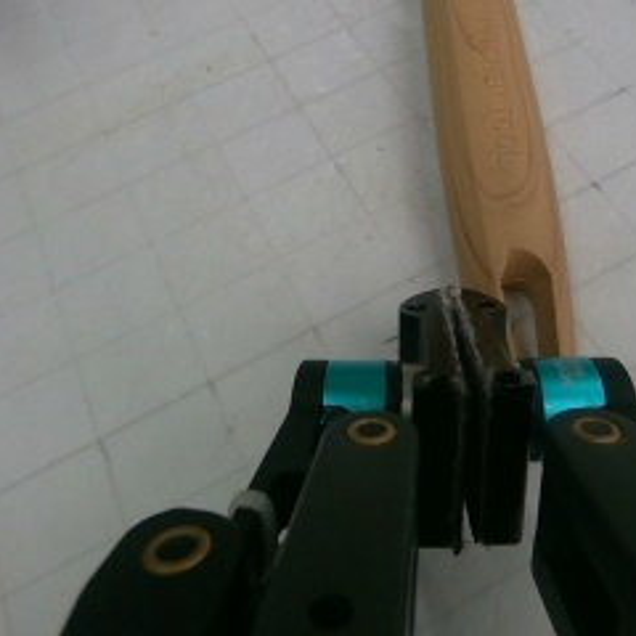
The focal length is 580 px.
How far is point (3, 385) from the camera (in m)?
0.121
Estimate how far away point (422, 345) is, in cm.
8.2
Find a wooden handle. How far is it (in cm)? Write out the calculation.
Position in the image: (496, 178)
Opposite edges: (446, 186), (548, 169)
Size in the image = √((548 - 446)² + (186 - 169)²) = 103 px
Actual size ≈ 2.0 cm
Depth = focal length · actual size / size in the image = 580 · 2.0 / 103 = 11.3 cm
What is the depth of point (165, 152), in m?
0.145
